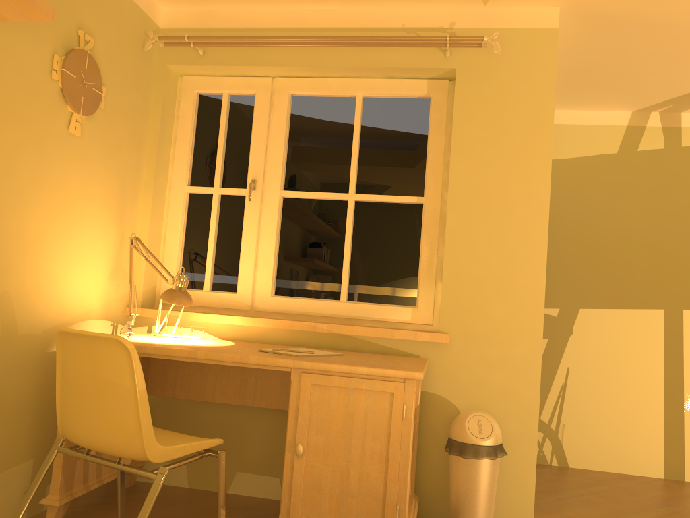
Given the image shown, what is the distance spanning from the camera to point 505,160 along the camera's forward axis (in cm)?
278

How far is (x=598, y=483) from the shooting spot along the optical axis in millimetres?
3571

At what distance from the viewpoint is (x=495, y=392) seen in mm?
2690

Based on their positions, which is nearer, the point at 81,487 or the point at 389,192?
the point at 81,487

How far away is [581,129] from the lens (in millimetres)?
4102

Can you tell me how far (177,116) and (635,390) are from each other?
330cm

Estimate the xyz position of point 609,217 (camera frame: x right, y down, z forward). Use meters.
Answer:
(1.78, -0.28, 4.02)

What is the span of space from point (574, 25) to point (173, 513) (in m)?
2.94

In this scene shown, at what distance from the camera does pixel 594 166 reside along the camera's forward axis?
406 centimetres

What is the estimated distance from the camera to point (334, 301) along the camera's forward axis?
2.98 m

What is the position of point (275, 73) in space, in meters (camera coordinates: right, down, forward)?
(-0.36, -0.96, 3.10)

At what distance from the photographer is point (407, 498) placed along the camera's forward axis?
2052 millimetres

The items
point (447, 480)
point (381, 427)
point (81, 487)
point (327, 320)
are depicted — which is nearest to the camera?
point (381, 427)

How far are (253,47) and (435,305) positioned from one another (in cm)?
159

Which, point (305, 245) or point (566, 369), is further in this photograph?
point (566, 369)

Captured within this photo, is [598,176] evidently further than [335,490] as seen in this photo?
Yes

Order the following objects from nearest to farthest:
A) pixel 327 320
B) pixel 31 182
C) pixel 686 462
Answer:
pixel 31 182, pixel 327 320, pixel 686 462

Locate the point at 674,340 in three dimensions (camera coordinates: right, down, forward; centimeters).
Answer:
(214, 53, 388)

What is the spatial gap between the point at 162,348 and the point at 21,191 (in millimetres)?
773

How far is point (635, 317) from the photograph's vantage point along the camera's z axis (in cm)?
393

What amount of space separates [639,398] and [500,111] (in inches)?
89.0

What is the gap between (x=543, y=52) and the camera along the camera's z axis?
280cm

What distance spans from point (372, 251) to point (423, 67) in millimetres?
924
